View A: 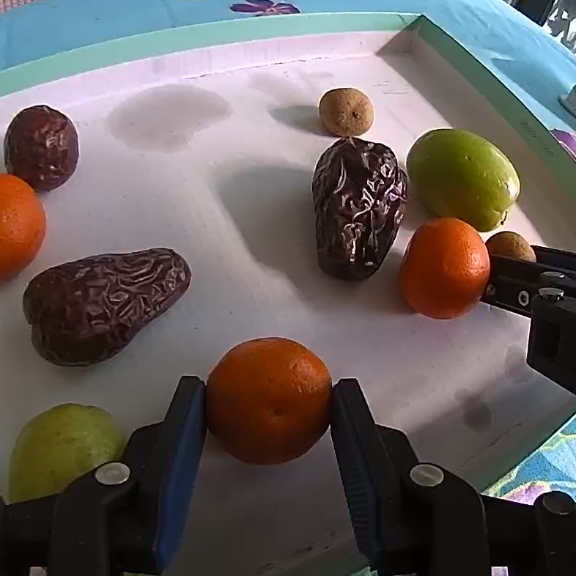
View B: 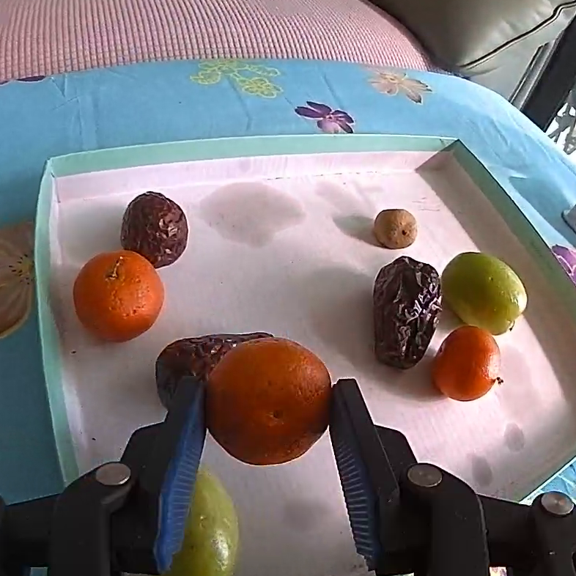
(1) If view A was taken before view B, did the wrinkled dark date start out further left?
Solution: Yes.
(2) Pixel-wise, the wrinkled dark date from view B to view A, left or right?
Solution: Left.
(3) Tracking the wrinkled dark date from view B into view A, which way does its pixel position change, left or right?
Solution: Left.
